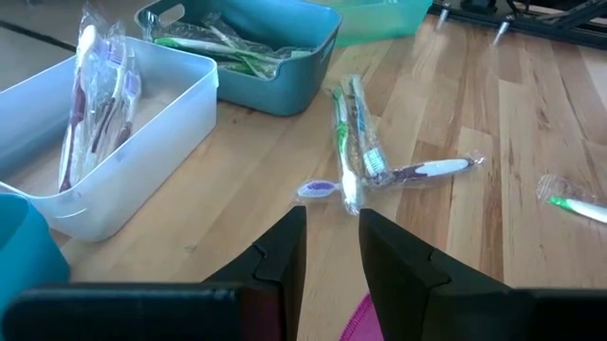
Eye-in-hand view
Operator: How far is the white bin @ (142, 142) from me, looking through this camera? In millimetres, please.
Robot: Approximately 224 mm.
Operator: How far is the table @ (493, 246) from me, looking through this camera? In millimetres, please.
Robot: Approximately 248 mm.
Operator: How far is the point at (574, 152) from me, looking through this camera? In millimetres, please.
Robot: Approximately 336 mm.
Operator: How far is the point at (501, 152) from me, looking through this camera? In millimetres, please.
Robot: Approximately 329 mm.
Operator: How far is the point at (225, 74) from me, looking through this camera? In millimetres, please.
Robot: Approximately 314 mm.
Operator: How far is the point at (181, 249) from me, looking through this camera? In millimetres, please.
Robot: Approximately 229 mm.
Operator: How much distance lies between the white bin @ (142, 142) and the table @ (493, 246), point to point? In millimetres, please.
Robot: Approximately 286 mm.
Operator: what is distance of the point at (469, 158) to the camera
In millimetres, please.
Robot: Approximately 311 mm.
